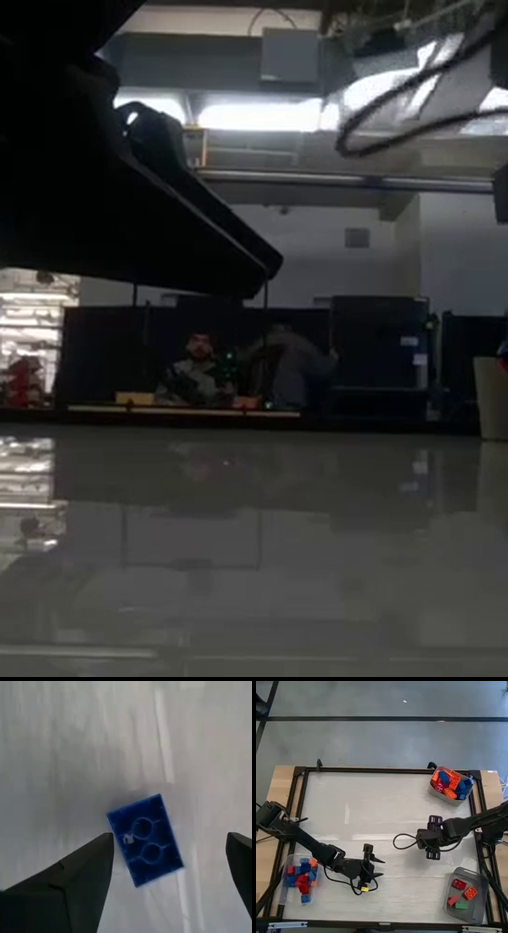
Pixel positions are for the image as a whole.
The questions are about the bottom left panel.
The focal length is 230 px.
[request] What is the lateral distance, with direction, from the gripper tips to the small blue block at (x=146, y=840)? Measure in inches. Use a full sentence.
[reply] The lateral move that lines the hand up with the small blue block at (x=146, y=840) is 0.4 inches to the left.
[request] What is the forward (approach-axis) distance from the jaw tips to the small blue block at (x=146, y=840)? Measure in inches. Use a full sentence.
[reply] The gripper's remaining advance to be level with the small blue block at (x=146, y=840) is 1.0 inches.
